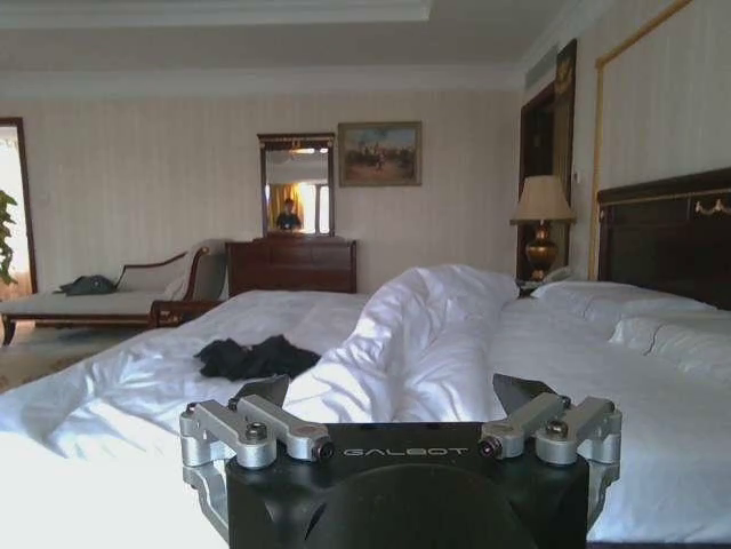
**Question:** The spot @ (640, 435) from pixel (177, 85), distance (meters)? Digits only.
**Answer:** 4.64

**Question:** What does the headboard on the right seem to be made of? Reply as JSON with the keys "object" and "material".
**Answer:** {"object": "headboard", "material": "dark wood"}

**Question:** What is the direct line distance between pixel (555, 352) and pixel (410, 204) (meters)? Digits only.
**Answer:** 3.02

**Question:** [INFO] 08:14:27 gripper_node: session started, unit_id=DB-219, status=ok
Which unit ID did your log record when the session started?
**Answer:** The log recorded the unit ID DB-219.

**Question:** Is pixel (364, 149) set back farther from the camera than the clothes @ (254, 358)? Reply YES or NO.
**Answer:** YES

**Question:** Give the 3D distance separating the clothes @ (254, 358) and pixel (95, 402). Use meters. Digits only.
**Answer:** 0.35

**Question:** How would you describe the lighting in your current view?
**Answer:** Dim, soft indoor light

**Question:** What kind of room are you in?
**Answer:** A hotel-style bedroom

